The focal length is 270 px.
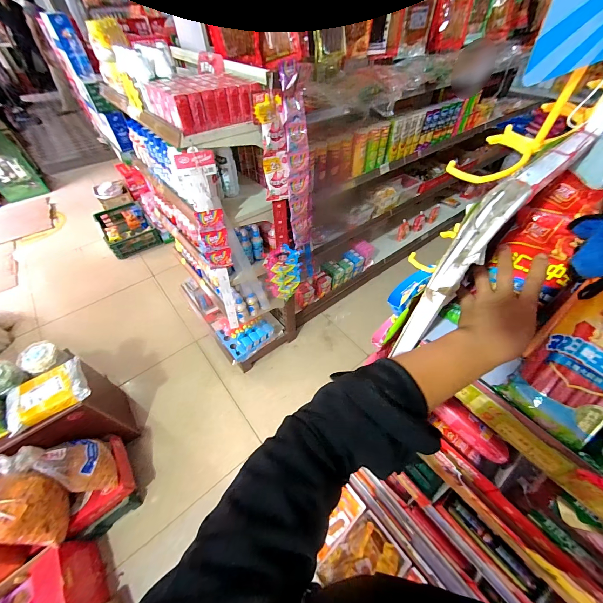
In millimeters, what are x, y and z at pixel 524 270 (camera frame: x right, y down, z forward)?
(294, -41, 351)

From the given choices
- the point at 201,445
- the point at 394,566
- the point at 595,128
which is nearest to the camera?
the point at 595,128

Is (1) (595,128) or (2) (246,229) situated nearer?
(1) (595,128)

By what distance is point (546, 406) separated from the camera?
29.6 cm

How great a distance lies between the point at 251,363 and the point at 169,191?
972mm

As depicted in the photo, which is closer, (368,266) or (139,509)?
(139,509)

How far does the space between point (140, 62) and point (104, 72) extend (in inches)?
13.91

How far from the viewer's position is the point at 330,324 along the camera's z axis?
6.170 feet

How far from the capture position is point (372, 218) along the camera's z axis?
1.72 m

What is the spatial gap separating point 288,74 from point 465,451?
0.95 meters

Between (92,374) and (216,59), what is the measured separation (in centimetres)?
131.3

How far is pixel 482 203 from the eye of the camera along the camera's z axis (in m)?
0.24

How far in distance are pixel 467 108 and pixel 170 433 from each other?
252.7 centimetres

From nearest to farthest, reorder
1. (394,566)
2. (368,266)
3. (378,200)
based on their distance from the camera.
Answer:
(394,566)
(378,200)
(368,266)

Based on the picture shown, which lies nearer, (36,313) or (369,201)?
(369,201)

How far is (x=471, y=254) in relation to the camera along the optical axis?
10.14 inches

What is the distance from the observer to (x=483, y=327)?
0.31m

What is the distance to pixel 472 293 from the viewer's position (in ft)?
1.24

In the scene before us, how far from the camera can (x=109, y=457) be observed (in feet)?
3.58

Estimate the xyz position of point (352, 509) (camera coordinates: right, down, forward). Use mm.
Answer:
(199, 806, 1032)

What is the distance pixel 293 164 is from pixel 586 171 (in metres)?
0.69

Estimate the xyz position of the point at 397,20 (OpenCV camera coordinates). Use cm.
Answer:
(44.0, -129.0, 122.5)

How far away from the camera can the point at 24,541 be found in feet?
2.95
